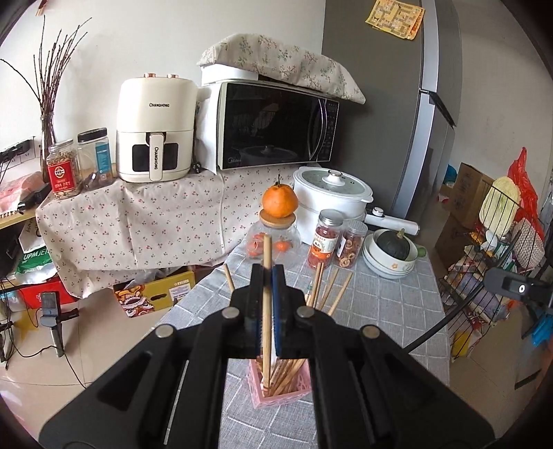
(1) ok so the spot at column 300, row 272 and the spot at column 161, row 343, which one is further away from the camera in this shot
Solution: The spot at column 300, row 272
(2) distance from camera to the spot at column 346, row 249 in inches?
Solution: 20.0in
(3) Estimate depth: the spot at column 406, row 320. I need it in inches.
Solution: 14.5in
(4) I'd like the distance from the camera to the spot at column 319, row 185. I need it in inches.
Solution: 21.1in
(5) I'd like to know the distance between the spot at column 300, row 272 and the spot at column 319, row 185. I need it in inches.
Solution: 8.8in
(6) depth of the spot at column 183, row 342
I need it in inches.
Solution: 2.5in
